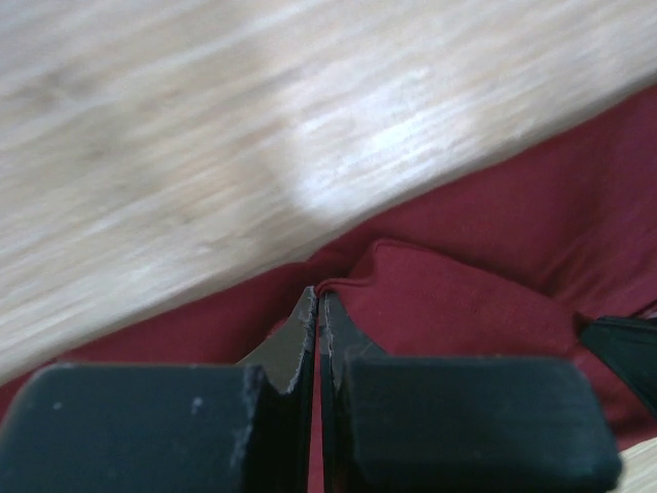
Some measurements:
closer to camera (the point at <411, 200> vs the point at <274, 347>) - The point at <274, 347>.
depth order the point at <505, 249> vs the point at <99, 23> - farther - The point at <505, 249>.
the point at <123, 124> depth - 15.9 cm.
